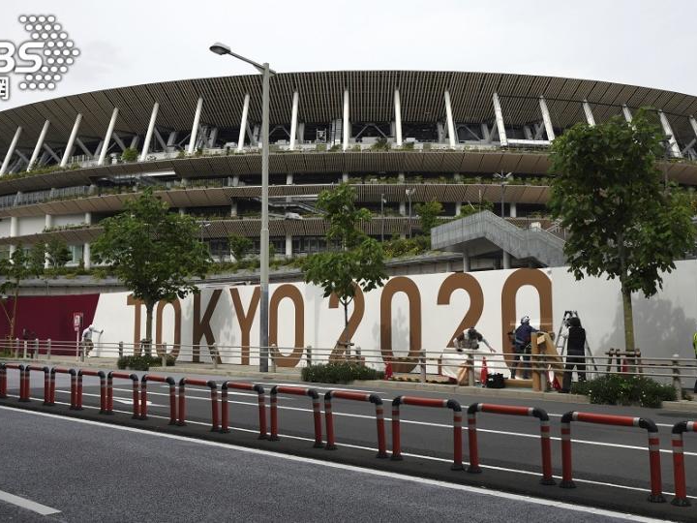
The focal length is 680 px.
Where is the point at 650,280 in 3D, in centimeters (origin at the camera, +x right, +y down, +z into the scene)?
(738, 46, 1654)

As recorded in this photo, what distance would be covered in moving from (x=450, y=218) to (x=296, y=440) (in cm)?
5220

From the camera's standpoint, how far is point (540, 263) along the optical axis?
32.2 meters

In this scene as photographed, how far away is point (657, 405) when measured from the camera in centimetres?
1499

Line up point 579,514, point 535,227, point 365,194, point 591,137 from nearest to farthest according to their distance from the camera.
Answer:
point 579,514 → point 591,137 → point 535,227 → point 365,194

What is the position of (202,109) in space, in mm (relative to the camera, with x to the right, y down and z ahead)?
(-15418, -16043, 72486)

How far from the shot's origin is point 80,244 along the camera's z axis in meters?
75.5

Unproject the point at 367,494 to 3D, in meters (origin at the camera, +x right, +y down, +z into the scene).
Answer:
(0.20, 2.40, 7.02)

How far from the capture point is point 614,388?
611 inches

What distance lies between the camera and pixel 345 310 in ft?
83.1

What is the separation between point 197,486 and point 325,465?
1.79 metres

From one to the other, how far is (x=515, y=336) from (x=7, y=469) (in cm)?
1364

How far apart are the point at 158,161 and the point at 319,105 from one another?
1736cm

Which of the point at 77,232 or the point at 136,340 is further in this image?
the point at 77,232

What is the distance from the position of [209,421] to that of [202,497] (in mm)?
5616

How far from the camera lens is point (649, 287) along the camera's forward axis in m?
16.6

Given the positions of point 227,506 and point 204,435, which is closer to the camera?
point 227,506

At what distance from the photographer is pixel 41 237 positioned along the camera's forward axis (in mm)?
75262

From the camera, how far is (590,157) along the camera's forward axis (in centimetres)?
1683

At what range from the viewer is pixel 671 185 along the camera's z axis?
55.9ft

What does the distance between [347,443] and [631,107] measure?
71195 millimetres

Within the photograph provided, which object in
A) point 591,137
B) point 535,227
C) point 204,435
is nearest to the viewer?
point 204,435

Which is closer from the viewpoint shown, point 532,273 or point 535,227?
point 532,273
